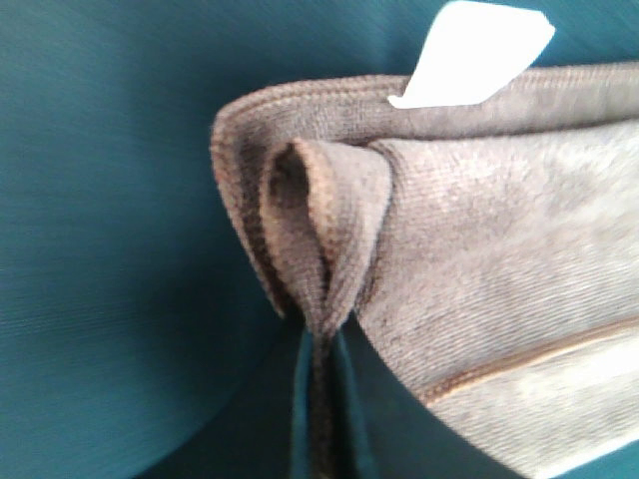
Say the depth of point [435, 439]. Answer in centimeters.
6.8 cm

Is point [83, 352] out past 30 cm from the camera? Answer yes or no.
no

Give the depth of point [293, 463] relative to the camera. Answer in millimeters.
61 mm

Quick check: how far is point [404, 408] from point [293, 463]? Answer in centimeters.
2.2 cm

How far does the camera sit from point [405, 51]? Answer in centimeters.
16.1 cm

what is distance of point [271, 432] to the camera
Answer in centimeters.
6.9 cm

